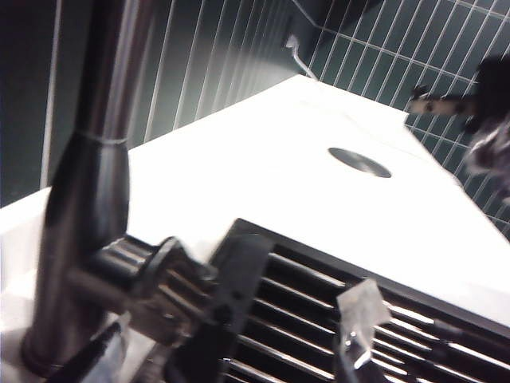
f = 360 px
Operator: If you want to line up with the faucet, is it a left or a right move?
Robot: left
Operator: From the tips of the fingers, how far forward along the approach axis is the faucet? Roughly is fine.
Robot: 68 mm
